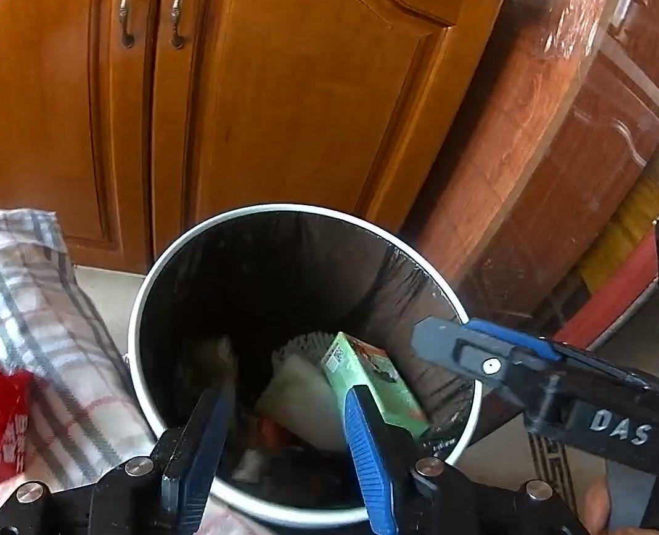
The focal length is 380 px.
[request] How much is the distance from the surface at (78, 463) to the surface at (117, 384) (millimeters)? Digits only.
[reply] 48
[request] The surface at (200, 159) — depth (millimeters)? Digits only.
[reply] 566
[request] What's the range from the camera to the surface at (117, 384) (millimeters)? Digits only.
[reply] 163
